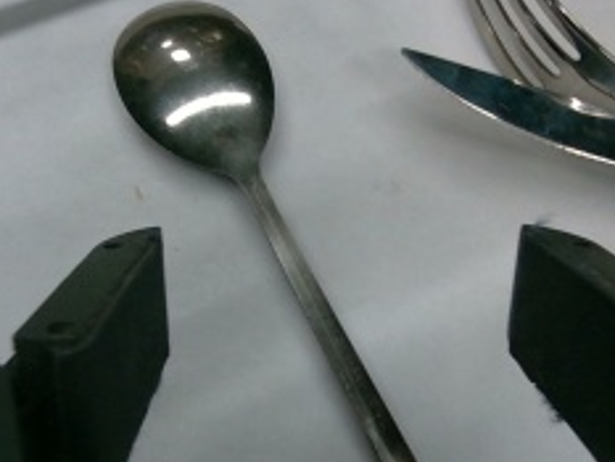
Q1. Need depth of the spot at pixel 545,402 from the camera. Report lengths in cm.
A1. About 13.8cm.

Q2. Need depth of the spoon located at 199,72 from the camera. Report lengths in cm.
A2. About 13.8cm.

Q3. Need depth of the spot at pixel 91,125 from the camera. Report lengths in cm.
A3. About 13.9cm.

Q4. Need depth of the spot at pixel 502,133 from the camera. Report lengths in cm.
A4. About 15.1cm.

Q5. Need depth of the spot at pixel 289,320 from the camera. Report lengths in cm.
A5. About 13.5cm.

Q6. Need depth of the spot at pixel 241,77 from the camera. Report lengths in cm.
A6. About 14.0cm.

